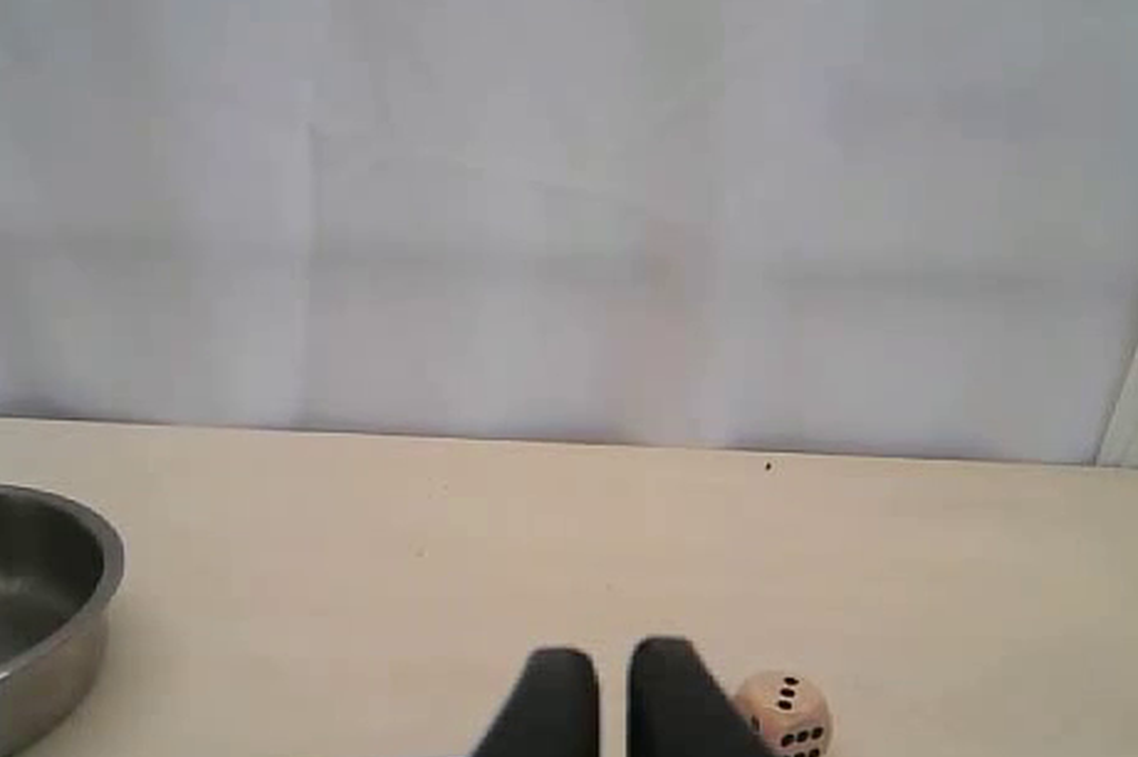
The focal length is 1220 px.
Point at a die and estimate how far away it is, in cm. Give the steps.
Position in the image: (782, 723)
Endpoints: (753, 677), (826, 751)
Span in pixels = √((826 - 753)² + (751 - 677)²) = 104 px
Real span ≈ 3.7 cm
Depth = focal length · real span / span in pixels = 1220 · 3.7 / 104 = 43.4 cm
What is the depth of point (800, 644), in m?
0.537
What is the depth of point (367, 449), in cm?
70.5
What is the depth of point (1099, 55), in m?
0.626
